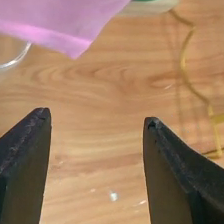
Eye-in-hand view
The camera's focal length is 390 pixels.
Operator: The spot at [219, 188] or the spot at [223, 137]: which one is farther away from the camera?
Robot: In terms of distance to the camera, between the spot at [219, 188] and the spot at [223, 137] the larger belongs to the spot at [223, 137].
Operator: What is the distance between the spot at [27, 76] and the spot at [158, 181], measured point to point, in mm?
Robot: From the spot at [27, 76] to the spot at [158, 181] it is 347 mm.
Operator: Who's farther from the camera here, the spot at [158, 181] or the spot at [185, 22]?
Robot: From the camera's viewpoint, the farther of the spot at [158, 181] and the spot at [185, 22] is the spot at [185, 22].
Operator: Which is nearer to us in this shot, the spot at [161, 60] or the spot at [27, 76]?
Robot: Measured from the camera, the closer of the spot at [161, 60] and the spot at [27, 76] is the spot at [27, 76].
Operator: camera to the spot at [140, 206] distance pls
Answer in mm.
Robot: The camera sees the spot at [140, 206] at a depth of 496 mm.
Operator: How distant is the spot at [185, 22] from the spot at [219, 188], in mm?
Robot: Between the spot at [219, 188] and the spot at [185, 22], the distance is 494 mm.
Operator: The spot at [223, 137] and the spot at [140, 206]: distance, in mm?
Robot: A straight line from the spot at [223, 137] to the spot at [140, 206] would be 165 mm long.
